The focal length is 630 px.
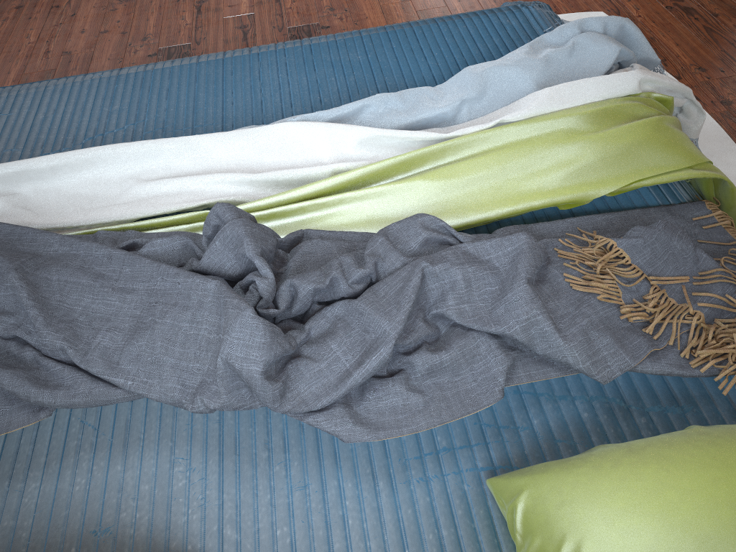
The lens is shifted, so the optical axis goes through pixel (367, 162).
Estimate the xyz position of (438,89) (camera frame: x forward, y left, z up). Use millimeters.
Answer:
(1625, -183, 188)

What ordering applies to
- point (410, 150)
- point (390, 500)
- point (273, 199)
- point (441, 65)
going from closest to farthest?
point (390, 500) → point (273, 199) → point (410, 150) → point (441, 65)

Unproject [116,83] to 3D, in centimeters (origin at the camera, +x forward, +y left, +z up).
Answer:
(185, 74, 23)

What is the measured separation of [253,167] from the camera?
147 cm

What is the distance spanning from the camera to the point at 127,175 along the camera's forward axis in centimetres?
148

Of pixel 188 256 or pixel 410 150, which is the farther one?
pixel 410 150

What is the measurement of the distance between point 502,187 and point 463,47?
655 mm

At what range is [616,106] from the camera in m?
1.43

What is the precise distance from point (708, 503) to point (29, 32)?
2.93 metres

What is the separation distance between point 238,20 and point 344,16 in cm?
46

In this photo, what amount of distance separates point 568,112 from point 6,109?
1.54m

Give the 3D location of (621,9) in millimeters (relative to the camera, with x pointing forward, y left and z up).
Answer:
(2487, -1005, 605)

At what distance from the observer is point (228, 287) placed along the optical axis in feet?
3.34

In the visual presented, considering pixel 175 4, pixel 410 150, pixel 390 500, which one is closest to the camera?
pixel 390 500

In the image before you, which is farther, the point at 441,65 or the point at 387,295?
the point at 441,65

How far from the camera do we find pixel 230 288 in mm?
1015

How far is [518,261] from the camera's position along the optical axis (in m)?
1.08

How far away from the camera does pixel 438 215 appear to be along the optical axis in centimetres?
126

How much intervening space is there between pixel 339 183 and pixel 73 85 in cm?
100

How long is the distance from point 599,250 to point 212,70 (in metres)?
1.21

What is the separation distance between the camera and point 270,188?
1.42 m

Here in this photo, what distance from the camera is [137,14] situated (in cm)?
279

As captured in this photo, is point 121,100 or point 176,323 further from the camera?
point 121,100
